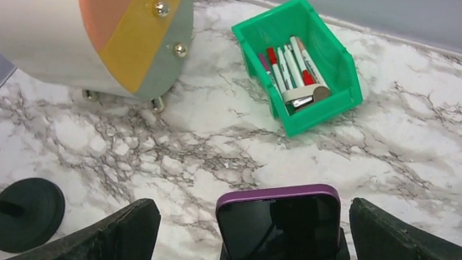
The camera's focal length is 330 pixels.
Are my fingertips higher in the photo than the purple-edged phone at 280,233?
Yes.
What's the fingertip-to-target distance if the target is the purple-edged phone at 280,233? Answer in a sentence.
The fingertips are 5.3 centimetres from the purple-edged phone at 280,233.
